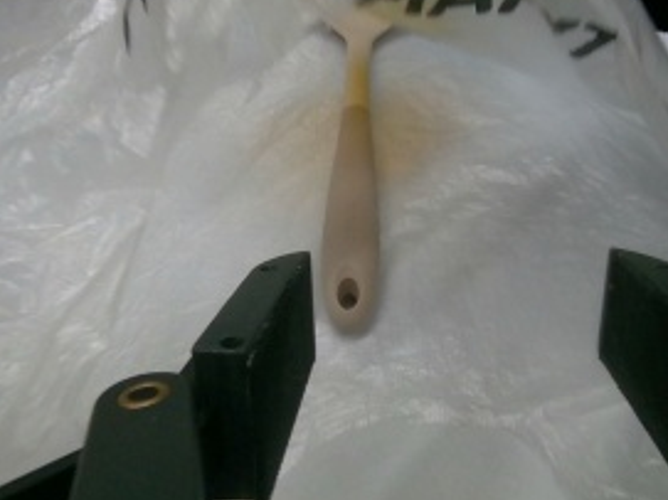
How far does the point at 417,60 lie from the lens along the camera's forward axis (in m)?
0.336

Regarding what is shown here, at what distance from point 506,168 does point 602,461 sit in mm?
148

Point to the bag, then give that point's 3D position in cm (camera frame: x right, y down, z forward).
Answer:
(65, 210), at (-11.9, -1.7, 25.5)

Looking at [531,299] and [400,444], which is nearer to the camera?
[400,444]

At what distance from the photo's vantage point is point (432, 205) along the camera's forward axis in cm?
24.1

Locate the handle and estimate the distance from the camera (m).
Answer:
(356, 225), 0.226 m

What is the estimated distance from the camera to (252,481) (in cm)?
7.3

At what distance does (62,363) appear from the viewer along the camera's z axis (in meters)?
0.198

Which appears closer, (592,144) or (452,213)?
(452,213)

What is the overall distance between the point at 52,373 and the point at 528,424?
0.529 ft

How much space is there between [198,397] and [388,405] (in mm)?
115

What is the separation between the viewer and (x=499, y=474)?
6.08 inches

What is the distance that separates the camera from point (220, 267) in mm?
223

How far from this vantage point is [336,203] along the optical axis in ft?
0.783

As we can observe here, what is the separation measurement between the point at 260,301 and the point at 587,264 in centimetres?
17.3

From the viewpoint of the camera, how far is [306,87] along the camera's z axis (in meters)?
0.319

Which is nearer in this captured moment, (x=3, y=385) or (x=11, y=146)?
(x=3, y=385)

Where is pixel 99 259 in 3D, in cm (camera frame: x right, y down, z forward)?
(-9.4, 0.4, 23.1)

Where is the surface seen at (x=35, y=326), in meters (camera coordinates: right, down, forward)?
(-0.108, 0.028, 0.210)
